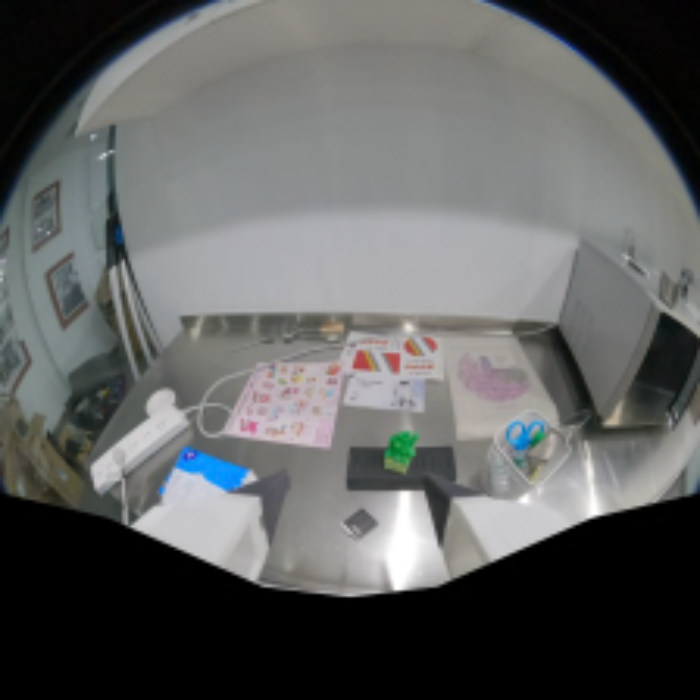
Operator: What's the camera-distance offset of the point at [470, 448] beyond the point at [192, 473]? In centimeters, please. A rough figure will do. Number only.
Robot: 7
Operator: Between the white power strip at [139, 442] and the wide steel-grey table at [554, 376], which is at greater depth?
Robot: wide steel-grey table
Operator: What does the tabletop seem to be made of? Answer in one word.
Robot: Metal
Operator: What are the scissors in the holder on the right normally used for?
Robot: They are used for cutting things such as paper.
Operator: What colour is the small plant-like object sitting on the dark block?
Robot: Bright green
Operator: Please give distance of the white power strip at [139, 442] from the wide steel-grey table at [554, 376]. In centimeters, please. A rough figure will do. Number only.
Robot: 91
